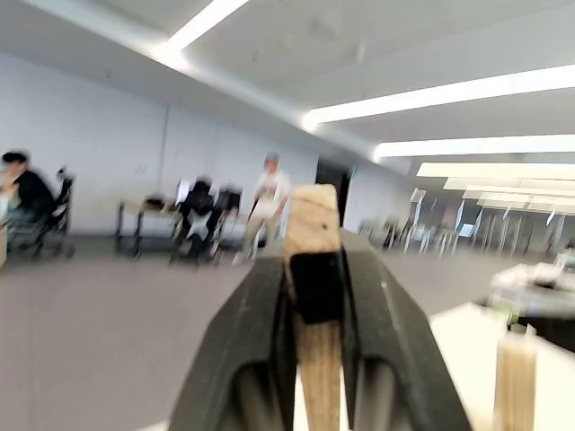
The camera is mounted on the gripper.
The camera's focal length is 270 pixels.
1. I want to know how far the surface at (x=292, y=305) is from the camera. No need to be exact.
3 inches.
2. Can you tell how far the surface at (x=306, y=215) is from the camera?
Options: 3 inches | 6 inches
3 inches
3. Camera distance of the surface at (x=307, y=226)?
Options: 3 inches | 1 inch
3 inches
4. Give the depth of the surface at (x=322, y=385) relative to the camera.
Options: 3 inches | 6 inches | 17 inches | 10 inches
3 inches
